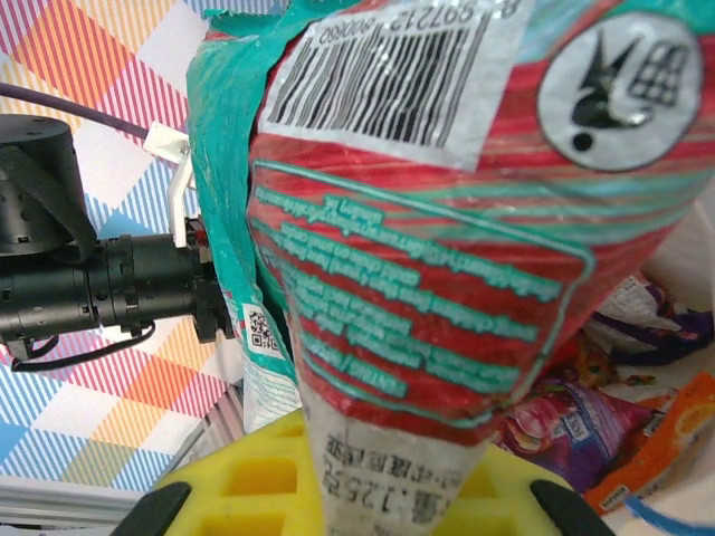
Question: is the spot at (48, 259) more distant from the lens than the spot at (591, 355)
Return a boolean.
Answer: False

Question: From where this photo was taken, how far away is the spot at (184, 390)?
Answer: Approximately 75.8cm.

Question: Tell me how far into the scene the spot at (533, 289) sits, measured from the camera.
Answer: It's 5.2cm away.

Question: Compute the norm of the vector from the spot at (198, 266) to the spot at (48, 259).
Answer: 8.2cm or so.

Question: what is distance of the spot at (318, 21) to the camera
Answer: I'd say 7.1cm.

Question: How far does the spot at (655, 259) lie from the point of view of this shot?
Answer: 34.5cm from the camera.

